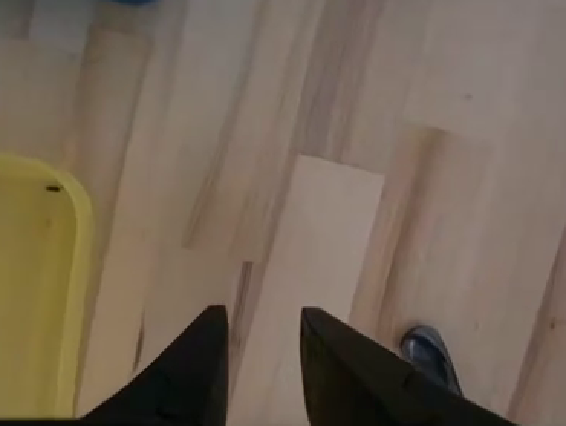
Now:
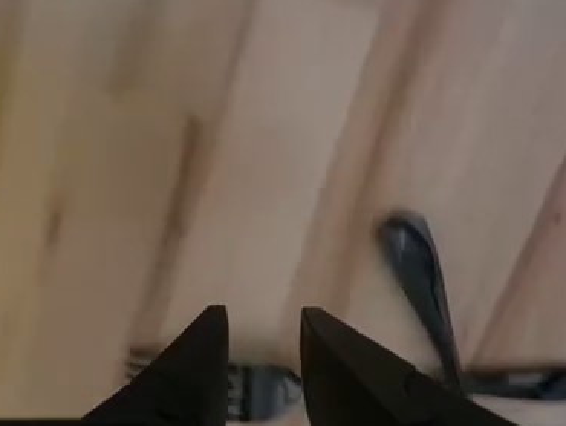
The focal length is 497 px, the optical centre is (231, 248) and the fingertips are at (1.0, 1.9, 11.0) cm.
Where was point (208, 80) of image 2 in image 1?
[258, 233]
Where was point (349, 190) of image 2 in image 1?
[371, 312]
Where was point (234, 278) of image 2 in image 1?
[281, 381]
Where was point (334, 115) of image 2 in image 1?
[355, 255]
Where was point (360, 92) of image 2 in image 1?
[374, 236]
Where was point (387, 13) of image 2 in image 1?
[391, 176]
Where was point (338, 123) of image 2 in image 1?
[359, 260]
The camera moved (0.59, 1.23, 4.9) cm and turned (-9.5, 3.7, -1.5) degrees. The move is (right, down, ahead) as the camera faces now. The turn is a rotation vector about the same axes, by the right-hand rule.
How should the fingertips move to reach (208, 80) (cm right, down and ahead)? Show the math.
In image 1: (258, 233)
Lens distortion: small
Corrected for the turn = (258, 233) rotated by (9.5, -3.7, 1.5) degrees = (227, 150)
Shift in y = 150 - 80 = 70 px
Pixels from centre = 150 - 248 = -98 px
Depth = (focal length * move down - pixels from centre * move ahead) / shift = (497 * 1.23 - (-98) * 4.9) / 70 = (611.31 - (-480.2)) / 70 = 1091.51 / 70 = 15.6 cm
Right of the camera = (x - centre x) * depth / focal length = (208 - 231) * 15.6 / 497 = -0.7 cm
Down from the camera = (y - centre y) * depth / focal length = (80 - 248) * 15.6 / 497 = -5.3 cm
Offset = (right, down, depth) - fingertips = (-0.7, -5.3, 15.6) - (1.0, 1.9, 11.0) = (-1.7, -7.2, 4.6) cm
If I closed now, would that point be between the fingertips? no
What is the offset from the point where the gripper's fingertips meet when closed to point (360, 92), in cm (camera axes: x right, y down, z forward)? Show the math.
In image 1: (374, 236)
Lens distortion: small
Corrected for the turn = (374, 236) rotated by (9.5, -3.7, 1.5) degrees = (343, 157)
Shift in y = 157 - 92 = 65 px
Pixels from centre = 157 - 248 = -91 px
Depth = (focal length * move down - pixels from centre * move ahead) / shift = (497 * 1.23 - (-91) * 4.9) / 65 = (611.31 - (-445.9)) / 65 = 1057.21 / 65 = 16.3 cm
Right of the camera = (x - centre x) * depth / focal length = (360 - 231) * 16.3 / 497 = 4.2 cm
Down from the camera = (y - centre y) * depth / focal length = (92 - 248) * 16.3 / 497 = -5.1 cm
Offset = (right, down, depth) - fingertips = (4.2, -5.1, 16.3) - (1.0, 1.9, 11.0) = (3.2, -7.0, 5.3) cm
If I closed now, would that point be between the fingertips? no
